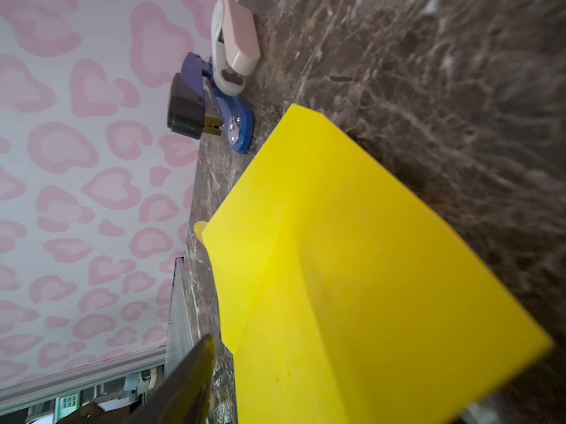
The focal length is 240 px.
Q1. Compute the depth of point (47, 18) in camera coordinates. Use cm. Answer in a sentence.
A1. Point (47, 18) appears at a camera distance of 27.0 cm.

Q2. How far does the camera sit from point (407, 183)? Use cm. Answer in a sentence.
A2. The distance between the lens and point (407, 183) is 8.6 cm.

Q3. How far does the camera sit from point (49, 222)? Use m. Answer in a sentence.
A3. The camera sees point (49, 222) at a depth of 0.379 m.

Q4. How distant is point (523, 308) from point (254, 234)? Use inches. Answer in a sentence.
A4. The estimated distance from point (523, 308) to point (254, 234) is 5.1 in.

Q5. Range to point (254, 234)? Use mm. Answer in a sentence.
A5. Point (254, 234) appears at a camera distance of 161 mm.

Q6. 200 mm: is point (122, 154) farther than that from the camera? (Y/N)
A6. Y

